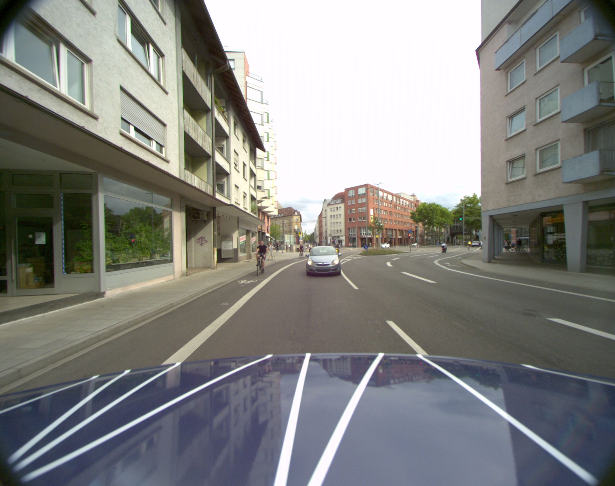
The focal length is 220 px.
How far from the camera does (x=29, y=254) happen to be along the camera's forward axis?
6744 millimetres

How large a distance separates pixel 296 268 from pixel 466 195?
277 feet

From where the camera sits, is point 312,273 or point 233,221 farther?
point 233,221

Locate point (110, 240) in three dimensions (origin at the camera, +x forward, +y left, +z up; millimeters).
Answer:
(6349, 5822, 127)

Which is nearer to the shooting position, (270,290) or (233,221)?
(270,290)

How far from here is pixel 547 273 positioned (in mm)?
10762

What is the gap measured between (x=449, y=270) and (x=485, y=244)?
5.94 meters

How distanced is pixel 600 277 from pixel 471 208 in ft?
256

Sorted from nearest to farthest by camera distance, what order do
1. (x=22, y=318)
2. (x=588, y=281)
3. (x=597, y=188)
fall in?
1. (x=22, y=318)
2. (x=588, y=281)
3. (x=597, y=188)

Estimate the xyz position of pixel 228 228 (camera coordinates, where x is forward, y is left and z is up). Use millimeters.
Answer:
(17709, 6615, 1391)

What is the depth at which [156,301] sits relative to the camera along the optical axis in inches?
244

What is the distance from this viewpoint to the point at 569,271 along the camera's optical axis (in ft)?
34.8

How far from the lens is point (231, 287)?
29.1 ft

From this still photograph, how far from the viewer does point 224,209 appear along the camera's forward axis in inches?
518

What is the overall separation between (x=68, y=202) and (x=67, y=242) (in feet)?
5.77

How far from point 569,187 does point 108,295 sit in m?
19.4

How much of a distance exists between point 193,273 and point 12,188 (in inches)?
240

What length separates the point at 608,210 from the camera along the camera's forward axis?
42.7 ft

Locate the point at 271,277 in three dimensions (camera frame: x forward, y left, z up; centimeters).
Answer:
(1110, 190, -165)

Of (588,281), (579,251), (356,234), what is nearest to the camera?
(588,281)

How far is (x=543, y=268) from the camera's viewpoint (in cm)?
1218

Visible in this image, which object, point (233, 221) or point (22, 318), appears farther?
point (233, 221)

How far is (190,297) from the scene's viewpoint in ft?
22.0
